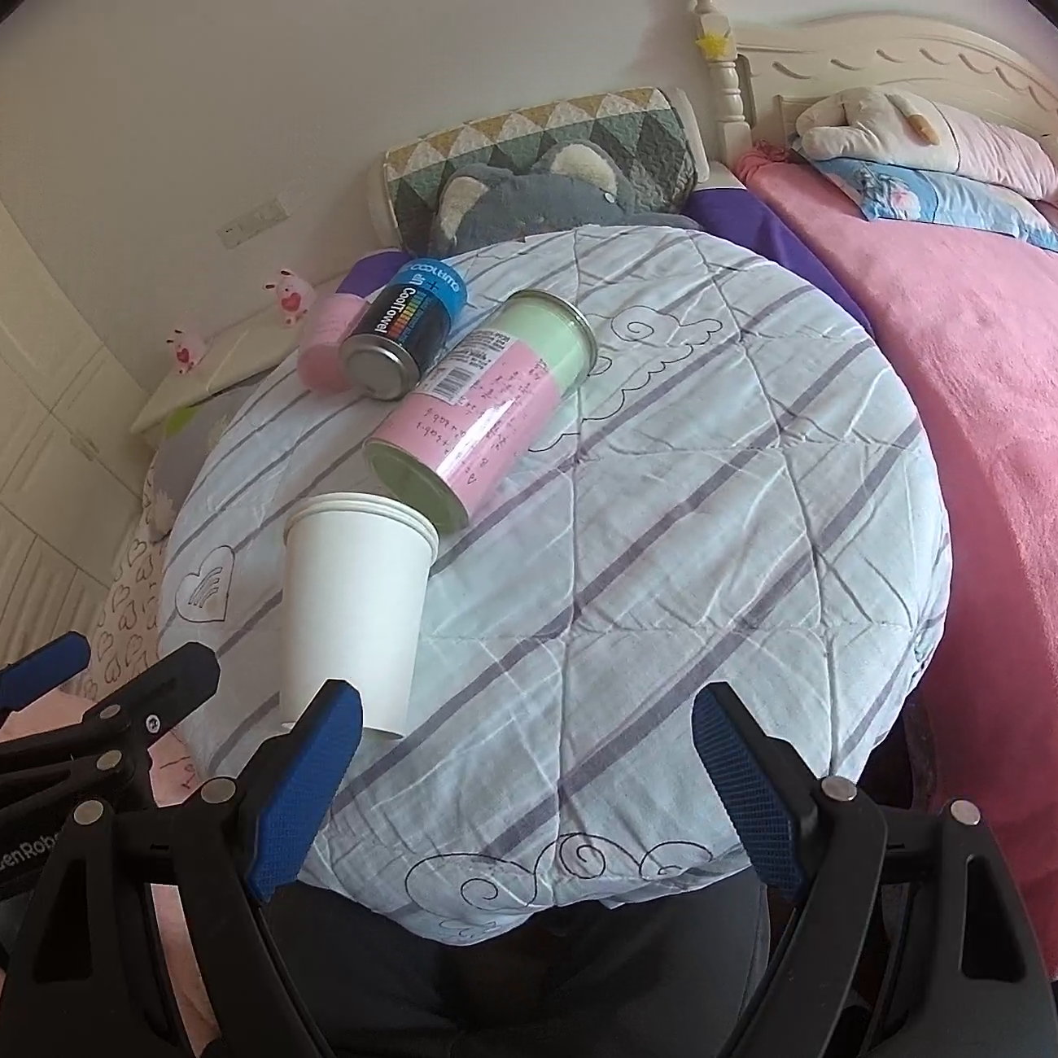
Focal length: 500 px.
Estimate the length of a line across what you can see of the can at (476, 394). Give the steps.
True size ≈ 6.1 cm
Edges: (439, 362), (532, 442)
Size in the image = √((532 - 439)² + (442 - 362)²) = 123 px
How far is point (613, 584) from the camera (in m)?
0.21
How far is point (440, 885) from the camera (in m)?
0.17
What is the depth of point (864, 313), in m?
0.50
